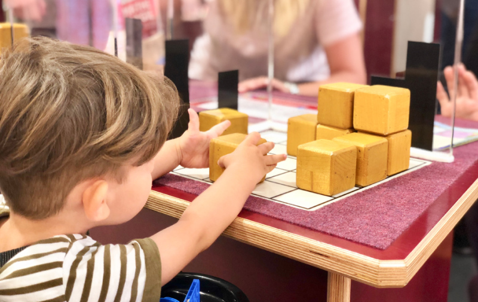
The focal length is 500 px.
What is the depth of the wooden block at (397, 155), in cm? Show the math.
Opposite edges: (398, 132), (399, 172)
True span ≈ 7.1 cm
Span in pixels = sqrt((399 - 398)^2 + (172 - 132)^2) = 40 px
Depth = focal length * true span / span in pixels = 500 * 7.1 / 40 = 88.8 cm
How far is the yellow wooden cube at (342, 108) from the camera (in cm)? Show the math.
Opposite edges: (319, 86), (366, 86)
True span ≈ 8.3 cm
Span in pixels = 366 - 319 = 47 px
Depth = focal length * true span / span in pixels = 500 * 8.3 / 47 = 88.3 cm
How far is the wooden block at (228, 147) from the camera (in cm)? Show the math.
Opposite edges: (210, 180), (264, 138)
True span ≈ 11.6 cm
Span in pixels = sqrt((264 - 210)^2 + (180 - 138)^2) = 68 px
Depth = focal length * true span / span in pixels = 500 * 11.6 / 68 = 85.3 cm
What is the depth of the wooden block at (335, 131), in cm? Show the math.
Opposite edges: (315, 131), (354, 131)
True span ≈ 7.1 cm
Span in pixels = 354 - 315 = 39 px
Depth = focal length * true span / span in pixels = 500 * 7.1 / 39 = 91.0 cm
